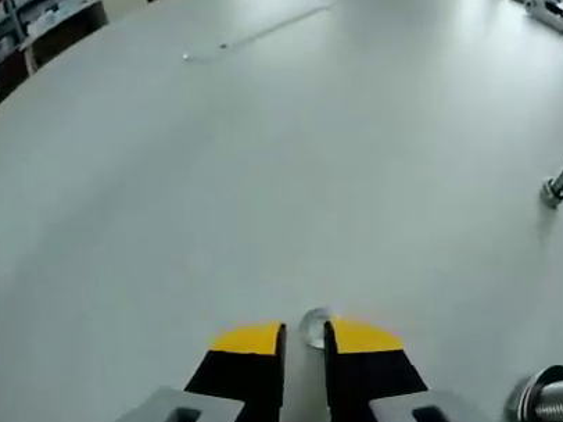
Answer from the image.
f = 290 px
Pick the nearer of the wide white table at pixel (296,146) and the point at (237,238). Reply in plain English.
The point at (237,238) is closest.
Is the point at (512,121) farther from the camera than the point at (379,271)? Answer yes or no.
Yes
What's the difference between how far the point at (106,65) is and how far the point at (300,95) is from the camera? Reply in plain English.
About 13.4 cm further away.
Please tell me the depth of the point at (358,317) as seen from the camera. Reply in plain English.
The point at (358,317) sits about 13.0 cm away.
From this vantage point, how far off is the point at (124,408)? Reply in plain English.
About 11.2 cm from the camera.
